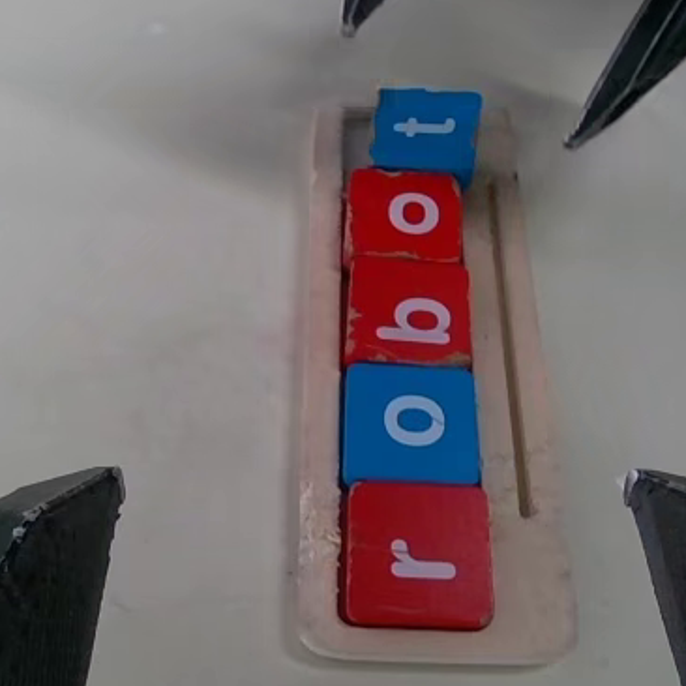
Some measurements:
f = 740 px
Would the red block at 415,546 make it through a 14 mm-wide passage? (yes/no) no
